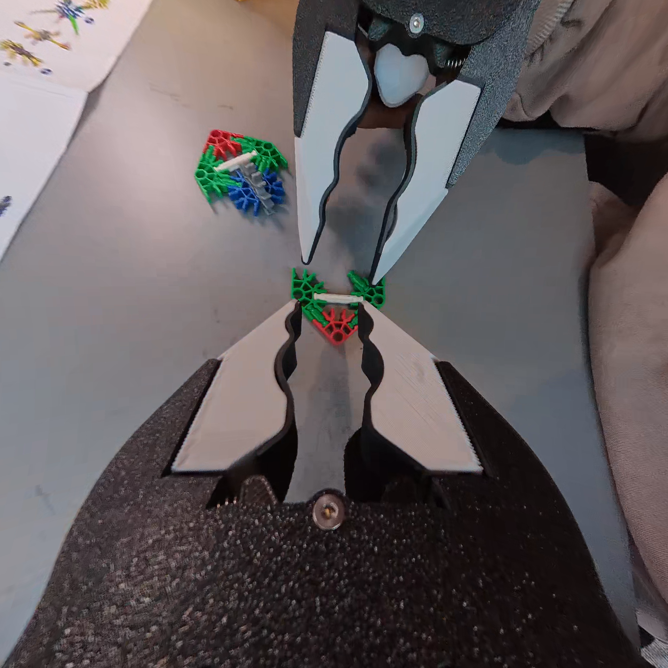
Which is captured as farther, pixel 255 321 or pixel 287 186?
pixel 287 186

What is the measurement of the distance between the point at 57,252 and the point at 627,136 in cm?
47.0

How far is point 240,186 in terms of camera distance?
19.4 centimetres

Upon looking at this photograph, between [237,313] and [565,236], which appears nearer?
[237,313]

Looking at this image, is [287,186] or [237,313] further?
[287,186]

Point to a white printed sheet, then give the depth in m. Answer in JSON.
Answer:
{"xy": [47, 72], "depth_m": 0.203}

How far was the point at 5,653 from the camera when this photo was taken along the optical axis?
0.127 m

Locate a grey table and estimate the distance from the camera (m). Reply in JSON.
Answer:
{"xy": [126, 289], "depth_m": 0.174}

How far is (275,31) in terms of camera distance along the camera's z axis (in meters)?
0.244

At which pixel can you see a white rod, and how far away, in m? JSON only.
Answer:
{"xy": [338, 297], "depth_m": 0.185}

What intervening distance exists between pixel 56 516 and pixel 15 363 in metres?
0.085

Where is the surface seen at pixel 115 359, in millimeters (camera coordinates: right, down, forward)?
(-127, 15, 163)

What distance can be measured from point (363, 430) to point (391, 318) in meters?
0.122

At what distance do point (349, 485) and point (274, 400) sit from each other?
0.111m

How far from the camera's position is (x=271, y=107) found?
0.224 m

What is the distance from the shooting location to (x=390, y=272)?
20.2 centimetres

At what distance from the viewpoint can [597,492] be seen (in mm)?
182

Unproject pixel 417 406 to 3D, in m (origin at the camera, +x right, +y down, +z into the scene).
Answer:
(0.024, 0.020, 0.079)

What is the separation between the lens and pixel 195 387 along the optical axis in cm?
8.4

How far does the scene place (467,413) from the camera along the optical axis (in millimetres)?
77
